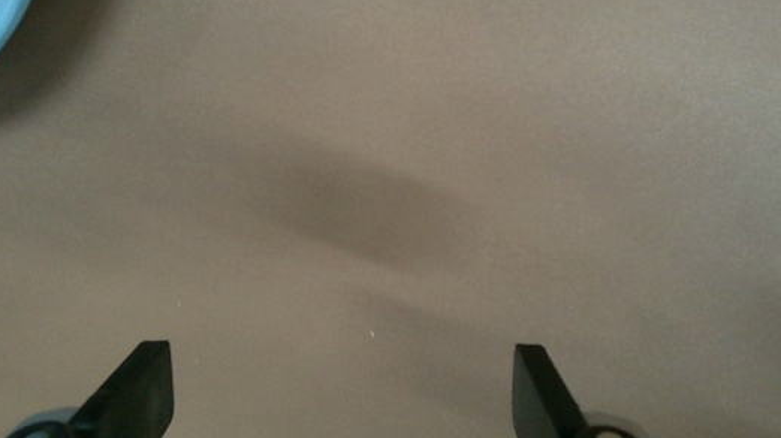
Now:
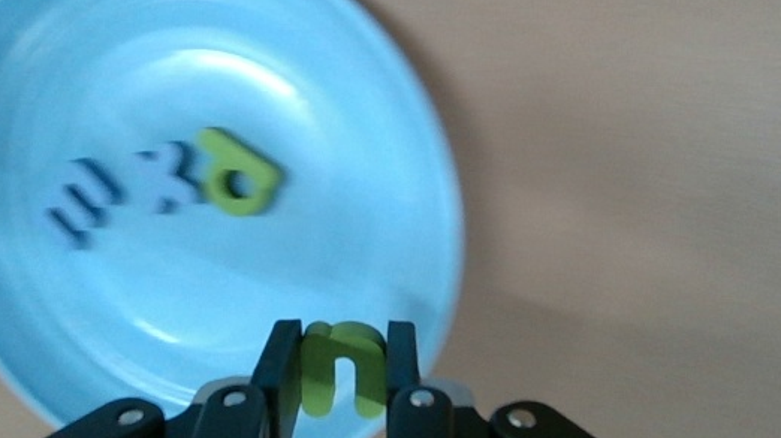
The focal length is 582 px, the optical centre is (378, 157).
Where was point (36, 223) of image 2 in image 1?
out of view
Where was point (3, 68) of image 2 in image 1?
out of view
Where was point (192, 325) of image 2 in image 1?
out of view
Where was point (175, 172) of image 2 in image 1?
out of view
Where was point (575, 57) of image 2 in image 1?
out of view
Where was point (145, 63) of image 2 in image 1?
out of view
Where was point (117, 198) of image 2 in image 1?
out of view
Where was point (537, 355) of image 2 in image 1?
out of view
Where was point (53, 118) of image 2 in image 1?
out of view
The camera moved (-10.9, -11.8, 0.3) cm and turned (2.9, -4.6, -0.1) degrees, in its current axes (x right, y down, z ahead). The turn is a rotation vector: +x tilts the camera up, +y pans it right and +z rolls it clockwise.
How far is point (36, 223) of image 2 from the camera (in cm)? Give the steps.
Same point in image 1: out of view, so can't triangulate
Depth ≈ 22.9 cm
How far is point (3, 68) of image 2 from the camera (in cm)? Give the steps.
Same point in image 1: out of view, so can't triangulate
Depth ≈ 21.1 cm
